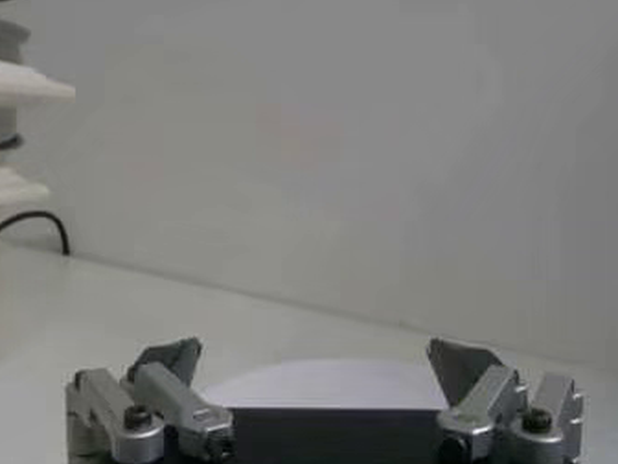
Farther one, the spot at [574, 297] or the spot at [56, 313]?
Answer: the spot at [574, 297]
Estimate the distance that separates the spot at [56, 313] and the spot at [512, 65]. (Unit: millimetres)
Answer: 469 mm
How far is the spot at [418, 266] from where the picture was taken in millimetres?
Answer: 615 mm
